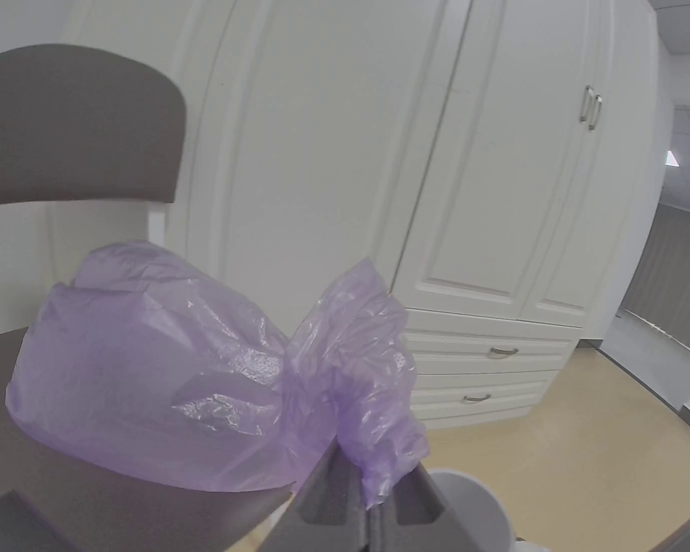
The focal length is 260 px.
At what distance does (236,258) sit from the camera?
0.459 m

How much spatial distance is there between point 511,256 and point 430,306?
23.1 cm

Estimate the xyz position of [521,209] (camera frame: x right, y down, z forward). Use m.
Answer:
(0.393, -0.156, 0.499)

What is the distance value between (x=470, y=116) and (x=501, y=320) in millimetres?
494

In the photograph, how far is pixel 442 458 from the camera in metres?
0.644

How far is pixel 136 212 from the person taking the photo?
0.396 meters

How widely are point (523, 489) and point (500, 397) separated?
0.317 metres

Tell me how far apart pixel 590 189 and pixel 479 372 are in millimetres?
608

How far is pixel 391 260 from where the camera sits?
50.2 centimetres

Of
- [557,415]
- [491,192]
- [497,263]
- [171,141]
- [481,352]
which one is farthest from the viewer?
[557,415]

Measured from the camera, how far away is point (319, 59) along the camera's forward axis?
35.5cm

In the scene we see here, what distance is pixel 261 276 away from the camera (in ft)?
1.567

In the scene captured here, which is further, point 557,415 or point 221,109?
point 557,415

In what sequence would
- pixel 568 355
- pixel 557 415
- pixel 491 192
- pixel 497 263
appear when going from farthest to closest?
pixel 557 415 > pixel 568 355 > pixel 497 263 > pixel 491 192

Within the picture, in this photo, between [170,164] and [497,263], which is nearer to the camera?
[170,164]

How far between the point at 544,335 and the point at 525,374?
0.161 m

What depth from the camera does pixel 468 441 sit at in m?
0.715

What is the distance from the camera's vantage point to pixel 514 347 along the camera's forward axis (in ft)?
2.137

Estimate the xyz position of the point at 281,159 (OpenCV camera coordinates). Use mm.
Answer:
(-107, -192, 409)

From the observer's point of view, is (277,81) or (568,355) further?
(568,355)

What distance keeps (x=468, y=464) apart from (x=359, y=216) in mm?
784

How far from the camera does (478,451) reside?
673 mm

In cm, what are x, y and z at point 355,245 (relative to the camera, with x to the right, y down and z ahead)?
(1.8, -5.8, 48.1)
